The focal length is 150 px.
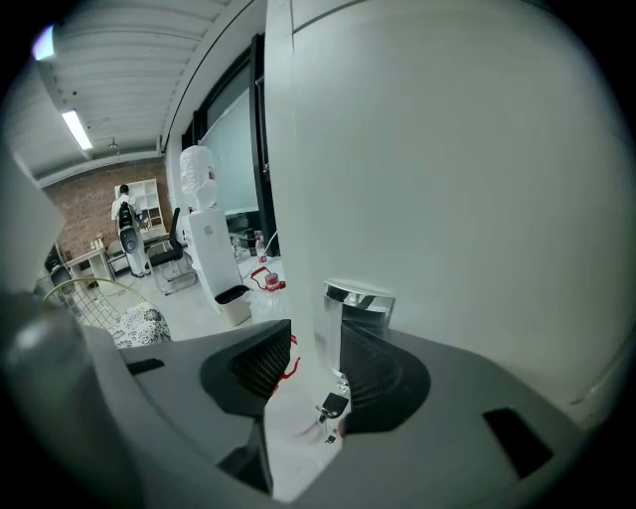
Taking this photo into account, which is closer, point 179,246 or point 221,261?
point 221,261

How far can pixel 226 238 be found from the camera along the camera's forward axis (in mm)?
1081

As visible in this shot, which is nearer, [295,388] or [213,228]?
[295,388]

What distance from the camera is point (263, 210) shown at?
119.7 cm

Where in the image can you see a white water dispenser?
(204, 234)

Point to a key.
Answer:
[331,406]

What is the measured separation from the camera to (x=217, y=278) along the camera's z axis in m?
1.062

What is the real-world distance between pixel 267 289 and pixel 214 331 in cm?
79.3

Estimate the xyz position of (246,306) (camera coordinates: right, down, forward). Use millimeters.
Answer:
(-552, 449, 1096)

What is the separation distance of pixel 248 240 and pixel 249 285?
44.5 cm

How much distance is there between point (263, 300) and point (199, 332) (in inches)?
34.60

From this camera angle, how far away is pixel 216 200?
3.453 ft

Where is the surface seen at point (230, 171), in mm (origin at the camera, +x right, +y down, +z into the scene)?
(-1009, -928, 1504)

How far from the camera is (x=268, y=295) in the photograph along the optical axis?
0.652 meters

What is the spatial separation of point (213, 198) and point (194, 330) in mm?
1100

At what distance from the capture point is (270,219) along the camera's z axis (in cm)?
126.0

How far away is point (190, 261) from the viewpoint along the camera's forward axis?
2.267 meters

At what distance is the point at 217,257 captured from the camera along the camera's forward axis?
104.6 centimetres

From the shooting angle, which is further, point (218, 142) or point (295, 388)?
point (218, 142)
